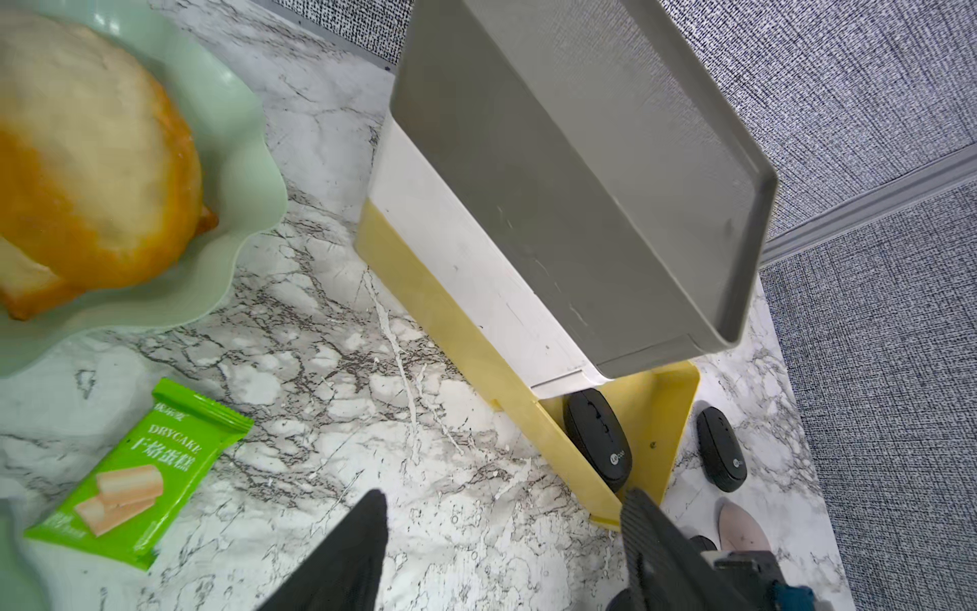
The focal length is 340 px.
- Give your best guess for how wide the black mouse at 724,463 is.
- Roughly 5.2 cm.
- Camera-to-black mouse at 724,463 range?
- The black mouse at 724,463 sits about 41.6 cm away.
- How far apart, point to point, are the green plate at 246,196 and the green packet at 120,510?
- Approximately 17.8 cm.
